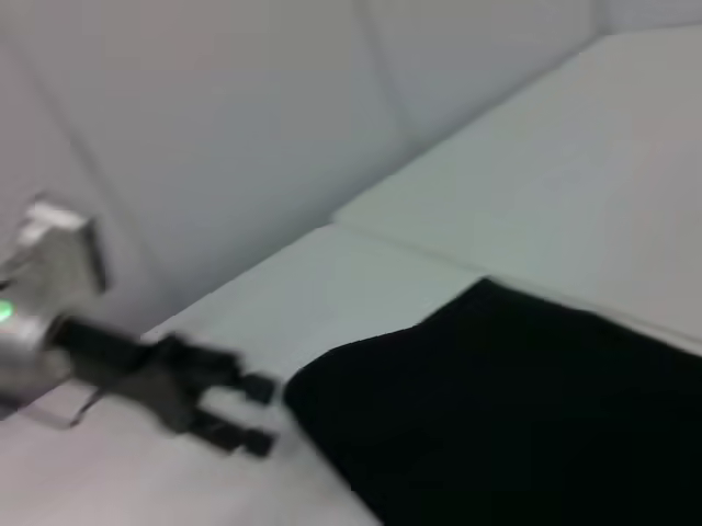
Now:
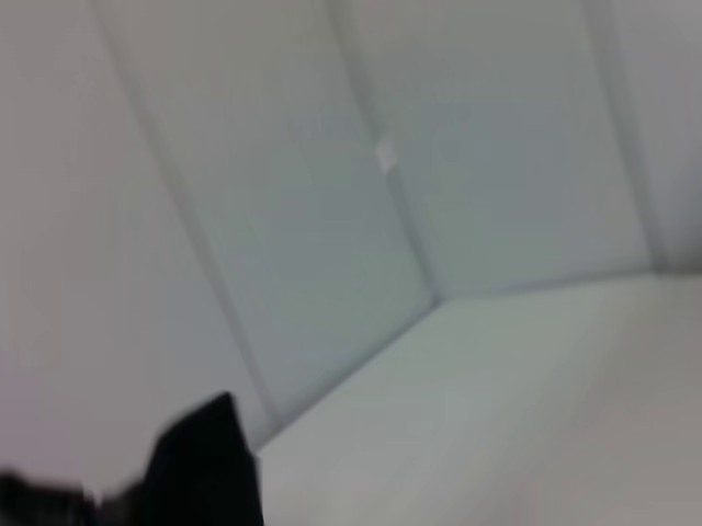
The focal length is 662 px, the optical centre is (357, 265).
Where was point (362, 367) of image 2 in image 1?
[508, 102]
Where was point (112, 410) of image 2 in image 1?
[251, 119]
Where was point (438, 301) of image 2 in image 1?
[608, 32]
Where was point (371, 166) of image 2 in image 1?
out of view
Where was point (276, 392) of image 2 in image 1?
[414, 120]
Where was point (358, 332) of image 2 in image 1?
[509, 61]
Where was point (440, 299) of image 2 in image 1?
[611, 29]
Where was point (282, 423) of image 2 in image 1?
[417, 153]
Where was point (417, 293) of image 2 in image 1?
[585, 19]
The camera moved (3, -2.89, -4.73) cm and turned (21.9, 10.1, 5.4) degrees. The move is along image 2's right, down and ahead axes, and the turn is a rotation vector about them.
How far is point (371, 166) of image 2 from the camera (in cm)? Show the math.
Match in image 1: out of view, so can't triangulate
Depth by eye: about 109.6 cm
